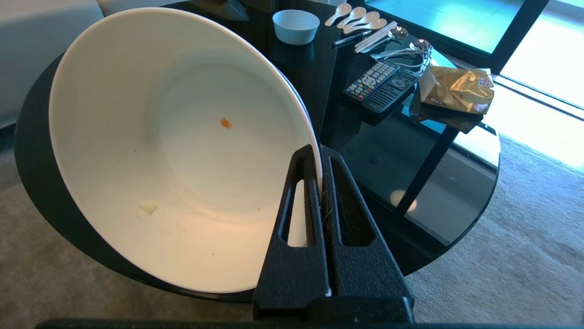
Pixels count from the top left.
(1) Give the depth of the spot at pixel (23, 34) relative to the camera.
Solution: Approximately 81.8 cm
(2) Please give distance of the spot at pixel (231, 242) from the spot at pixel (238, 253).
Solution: Approximately 0.9 cm
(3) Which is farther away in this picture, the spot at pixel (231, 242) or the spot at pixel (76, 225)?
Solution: The spot at pixel (76, 225)
